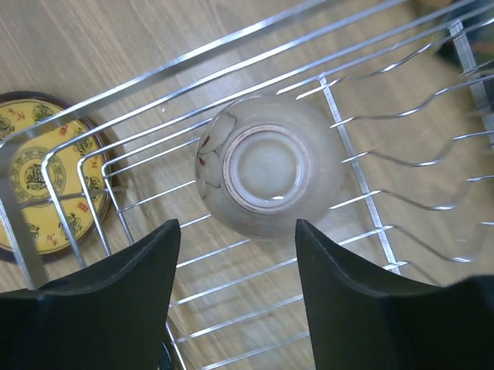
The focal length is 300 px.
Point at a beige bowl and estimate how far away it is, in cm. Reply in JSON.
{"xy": [270, 169], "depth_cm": 18.0}
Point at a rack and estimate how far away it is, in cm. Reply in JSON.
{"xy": [319, 84], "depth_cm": 26.3}
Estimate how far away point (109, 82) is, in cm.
27.2
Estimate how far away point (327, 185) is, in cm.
18.8
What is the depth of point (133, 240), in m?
0.275
